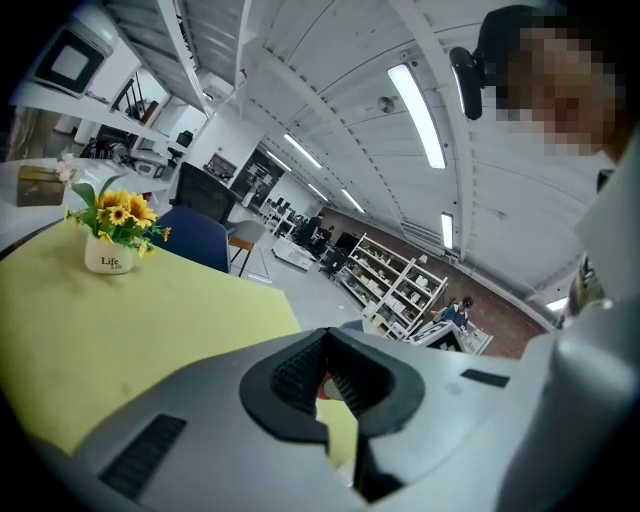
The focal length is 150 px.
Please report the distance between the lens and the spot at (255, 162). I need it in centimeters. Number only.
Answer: 411.3
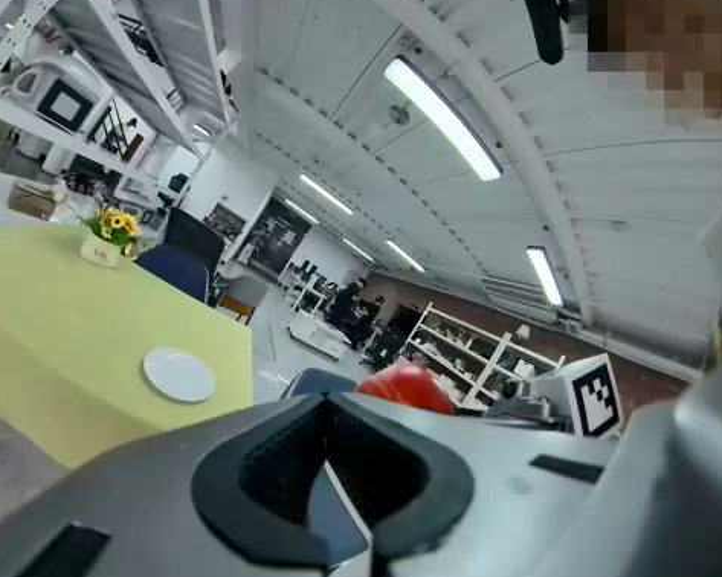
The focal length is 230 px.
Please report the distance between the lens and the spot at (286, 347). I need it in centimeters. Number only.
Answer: 308.6
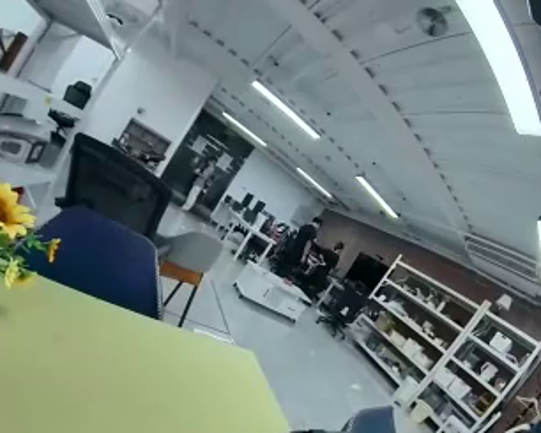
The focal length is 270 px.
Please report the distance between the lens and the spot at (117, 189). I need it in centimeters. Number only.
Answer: 105.8
